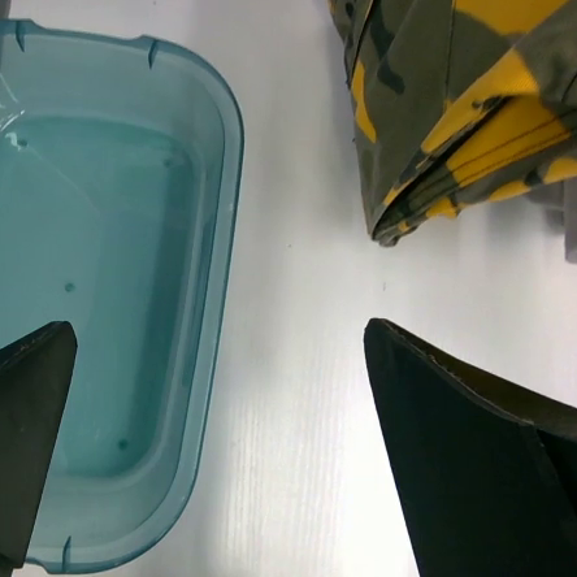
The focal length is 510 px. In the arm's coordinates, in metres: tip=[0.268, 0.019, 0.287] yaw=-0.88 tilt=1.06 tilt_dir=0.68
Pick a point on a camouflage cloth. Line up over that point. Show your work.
Camouflage cloth: at (507, 116)
Spot straight below the gripper: (215, 350)
Offset right in the picture: about 0.119 m
Offset up in the picture: about 0.090 m
Picture right, in the arm's axes = (cos(yaw), sin(yaw)) = (cos(-0.88), sin(-0.88)) = (0.637, -0.771)
Picture up, in the arm's axes = (-sin(yaw), cos(yaw)) = (0.771, 0.637)
Move = offset right * picture right + offset up * picture up = 0.119 * (0.637, -0.771) + 0.090 * (0.771, 0.637) = (0.145, -0.034) m
Goal = tip + move = (0.268, 0.019) + (0.145, -0.034) = (0.413, -0.015) m
Distance to move = sqrt(0.145^2 + (-0.034)^2) = 0.149 m
Lined up before moving (within 0.02 m)? 0.149 >= 0.02, so no
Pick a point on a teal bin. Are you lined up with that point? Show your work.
Teal bin: at (56, 179)
Spot straight below the gripper: (215, 350)
Offset right in the picture: about -0.138 m
Offset up in the picture: about 0.147 m
Picture right, in the arm's axes = (cos(yaw), sin(yaw)) = (cos(-0.88), sin(-0.88)) = (0.637, -0.771)
Picture up, in the arm's axes = (-sin(yaw), cos(yaw)) = (0.771, 0.637)
Move = offset right * picture right + offset up * picture up = -0.138 * (0.637, -0.771) + 0.147 * (0.771, 0.637) = (0.025, 0.200) m
Goal = tip + move = (0.268, 0.019) + (0.025, 0.200) = (0.293, 0.219) m
Distance to move = sqrt(0.025^2 + 0.200^2) = 0.202 m
Lined up (within 0.02 m)? 0.202 >= 0.02, so no
